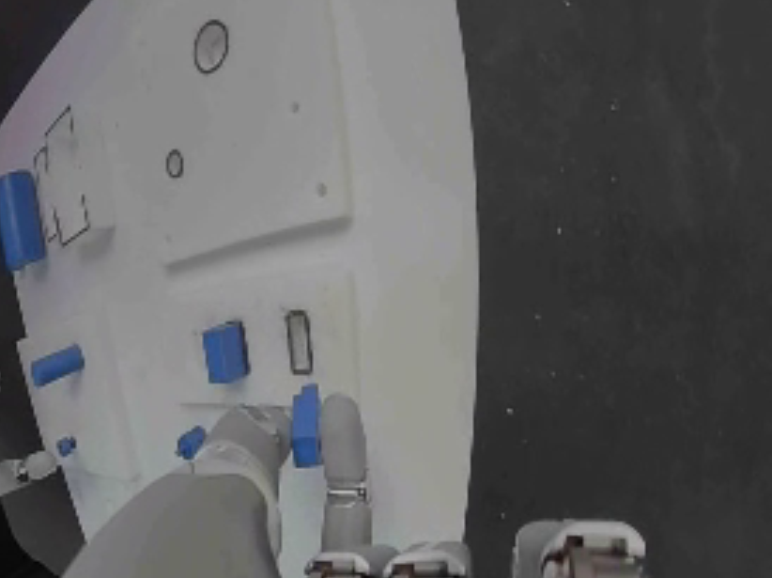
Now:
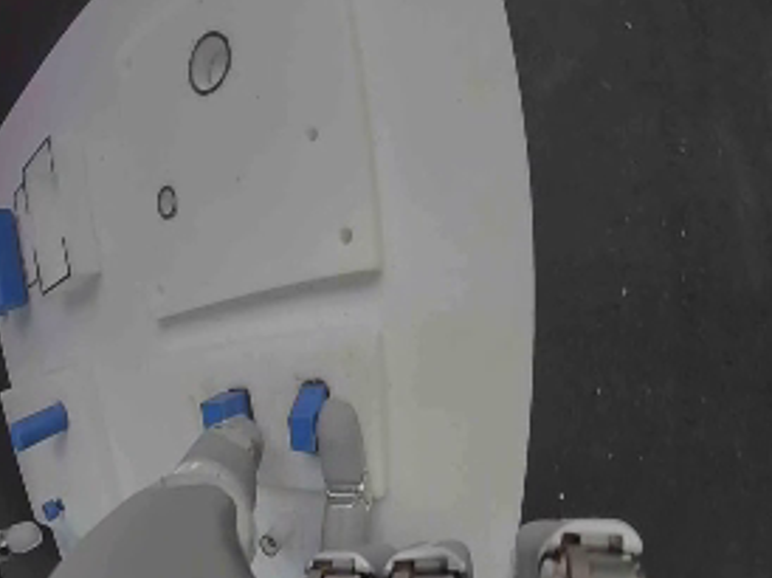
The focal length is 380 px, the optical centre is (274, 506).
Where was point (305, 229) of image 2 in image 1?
[288, 186]
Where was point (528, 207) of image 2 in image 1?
[471, 163]
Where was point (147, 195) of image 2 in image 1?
[158, 158]
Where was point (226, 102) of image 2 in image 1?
[225, 80]
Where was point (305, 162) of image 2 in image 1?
[288, 131]
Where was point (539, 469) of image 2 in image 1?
[489, 386]
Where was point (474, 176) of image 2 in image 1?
[427, 139]
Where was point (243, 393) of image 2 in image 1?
[238, 325]
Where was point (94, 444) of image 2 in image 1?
[106, 381]
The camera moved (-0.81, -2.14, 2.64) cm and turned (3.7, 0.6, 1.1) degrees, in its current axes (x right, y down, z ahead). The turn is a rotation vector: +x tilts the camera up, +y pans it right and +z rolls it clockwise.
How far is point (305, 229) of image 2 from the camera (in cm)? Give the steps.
Match in image 1: (288, 186)
Lens distortion: too large to triangulate
Depth ≈ 11.8 cm
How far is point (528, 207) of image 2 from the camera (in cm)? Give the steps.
Match in image 1: (471, 163)
Lens distortion: too large to triangulate
Depth ≈ 8.7 cm
